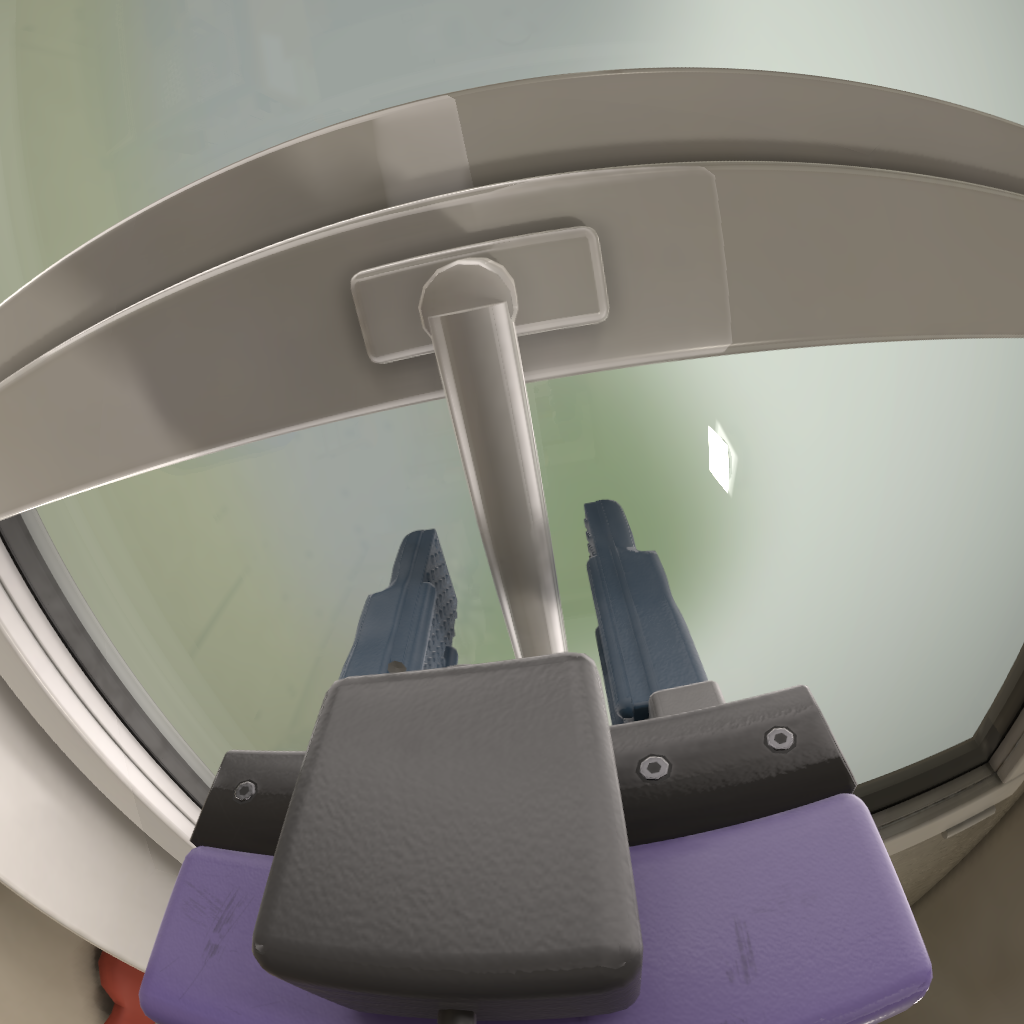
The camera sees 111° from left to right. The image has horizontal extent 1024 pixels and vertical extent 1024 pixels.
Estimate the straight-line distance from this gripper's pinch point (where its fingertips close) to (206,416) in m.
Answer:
0.116

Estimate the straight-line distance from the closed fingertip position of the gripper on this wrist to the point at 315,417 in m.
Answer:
0.078

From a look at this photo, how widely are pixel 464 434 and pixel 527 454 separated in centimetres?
1.4

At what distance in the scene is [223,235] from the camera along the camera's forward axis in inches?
5.84

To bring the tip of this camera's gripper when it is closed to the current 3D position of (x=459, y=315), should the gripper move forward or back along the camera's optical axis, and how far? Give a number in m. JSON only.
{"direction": "back", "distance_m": 0.060}

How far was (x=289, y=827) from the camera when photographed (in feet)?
0.129

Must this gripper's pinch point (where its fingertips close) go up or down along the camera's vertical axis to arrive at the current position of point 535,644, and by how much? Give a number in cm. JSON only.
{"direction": "down", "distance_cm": 2.3}

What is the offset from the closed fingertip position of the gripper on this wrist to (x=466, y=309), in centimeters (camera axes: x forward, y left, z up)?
(-5.6, 1.1, 5.4)

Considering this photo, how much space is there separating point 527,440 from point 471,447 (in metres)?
0.012

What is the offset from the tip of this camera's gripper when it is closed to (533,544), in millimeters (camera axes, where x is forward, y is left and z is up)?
(-35, -3, 5)

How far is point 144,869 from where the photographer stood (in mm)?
351

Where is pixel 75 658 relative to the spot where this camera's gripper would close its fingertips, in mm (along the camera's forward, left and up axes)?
(117, 312, -91)

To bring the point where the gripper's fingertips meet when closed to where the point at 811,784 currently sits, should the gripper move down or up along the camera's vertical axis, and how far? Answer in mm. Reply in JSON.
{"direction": "down", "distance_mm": 21}

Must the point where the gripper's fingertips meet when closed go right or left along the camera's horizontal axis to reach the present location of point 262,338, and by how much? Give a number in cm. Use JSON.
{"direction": "left", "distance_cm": 8.0}

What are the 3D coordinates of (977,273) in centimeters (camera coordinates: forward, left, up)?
(12.7, -17.2, 8.8)

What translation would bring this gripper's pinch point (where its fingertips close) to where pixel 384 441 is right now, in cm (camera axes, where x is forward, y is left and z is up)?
(10.4, 6.6, 4.9)

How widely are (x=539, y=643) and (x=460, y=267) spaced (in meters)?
0.096

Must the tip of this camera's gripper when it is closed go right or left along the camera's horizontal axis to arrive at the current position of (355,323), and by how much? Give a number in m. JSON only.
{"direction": "left", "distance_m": 0.048}

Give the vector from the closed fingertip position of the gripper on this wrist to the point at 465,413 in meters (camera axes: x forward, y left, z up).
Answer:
(-0.050, 0.011, 0.033)

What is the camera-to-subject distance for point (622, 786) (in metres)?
0.060
